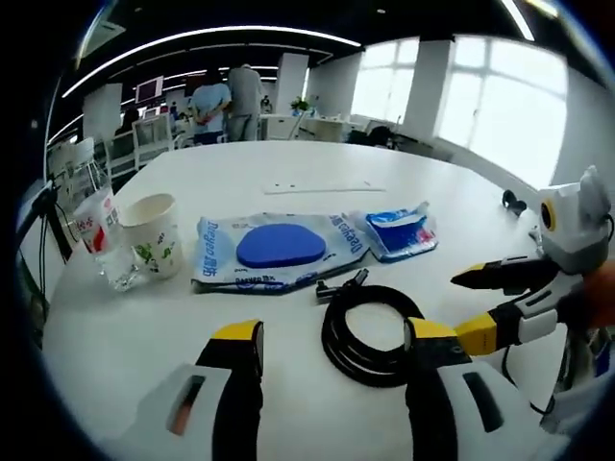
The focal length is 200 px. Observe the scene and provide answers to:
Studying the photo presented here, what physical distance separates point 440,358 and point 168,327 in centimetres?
21.9

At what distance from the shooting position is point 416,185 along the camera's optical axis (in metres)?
0.59

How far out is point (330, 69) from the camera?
423.3cm

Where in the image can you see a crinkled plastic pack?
(120, 269)

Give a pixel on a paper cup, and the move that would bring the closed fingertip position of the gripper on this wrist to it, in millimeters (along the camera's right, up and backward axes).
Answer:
[152,233], offset (-169, 54, -21)

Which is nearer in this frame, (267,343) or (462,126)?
(267,343)

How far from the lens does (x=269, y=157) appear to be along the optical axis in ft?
1.97

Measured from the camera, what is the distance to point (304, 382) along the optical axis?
13.2 centimetres

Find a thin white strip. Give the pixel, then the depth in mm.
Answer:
(327,190), 436 mm

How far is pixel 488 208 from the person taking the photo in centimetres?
59.5

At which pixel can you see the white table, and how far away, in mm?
[289,163], 565 mm

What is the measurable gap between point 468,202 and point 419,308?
0.59 metres

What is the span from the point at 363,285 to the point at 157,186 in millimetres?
524

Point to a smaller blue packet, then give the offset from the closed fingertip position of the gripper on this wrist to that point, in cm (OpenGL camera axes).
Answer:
[398,232], offset (10.8, 5.7, -16.4)

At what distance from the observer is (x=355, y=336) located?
164mm

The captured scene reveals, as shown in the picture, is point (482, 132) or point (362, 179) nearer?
point (362, 179)

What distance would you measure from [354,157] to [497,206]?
697mm

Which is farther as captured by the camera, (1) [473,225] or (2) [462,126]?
(2) [462,126]

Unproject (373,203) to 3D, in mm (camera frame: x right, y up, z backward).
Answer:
(98, 72, -421)

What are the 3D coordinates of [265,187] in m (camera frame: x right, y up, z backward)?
(-0.130, 0.105, -0.411)

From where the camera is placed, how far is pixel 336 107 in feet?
14.28

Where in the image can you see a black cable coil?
(336, 353)

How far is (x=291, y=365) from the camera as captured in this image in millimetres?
143
